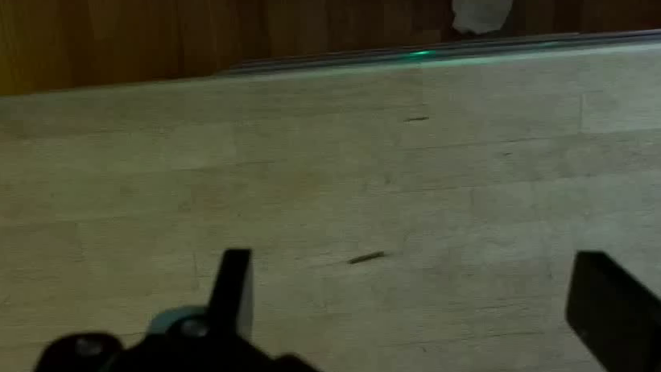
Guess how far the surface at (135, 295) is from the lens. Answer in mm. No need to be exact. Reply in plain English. I'd say 326mm.
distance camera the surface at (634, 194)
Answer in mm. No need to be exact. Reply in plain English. Its depth is about 340mm.
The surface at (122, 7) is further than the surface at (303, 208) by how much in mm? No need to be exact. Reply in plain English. 809mm farther.
